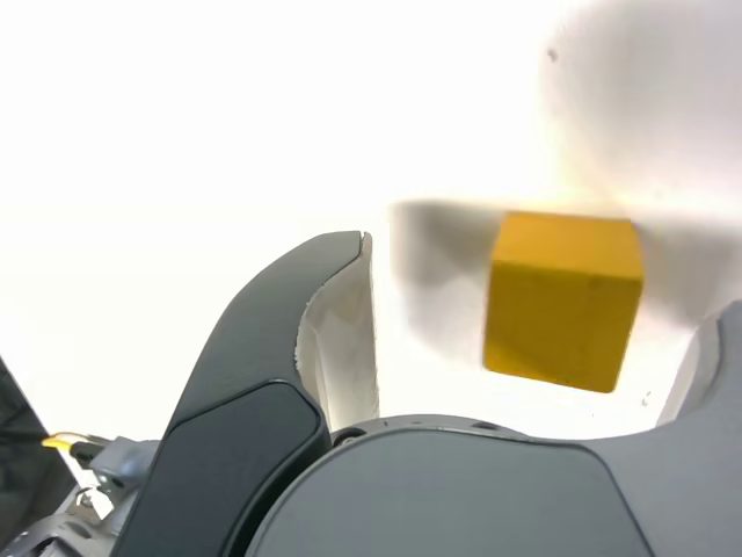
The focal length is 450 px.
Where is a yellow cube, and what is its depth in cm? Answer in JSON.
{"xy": [562, 299], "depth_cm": 12.1}
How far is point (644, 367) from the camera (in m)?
0.165
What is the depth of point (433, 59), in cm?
13.9
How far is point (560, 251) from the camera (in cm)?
12.5
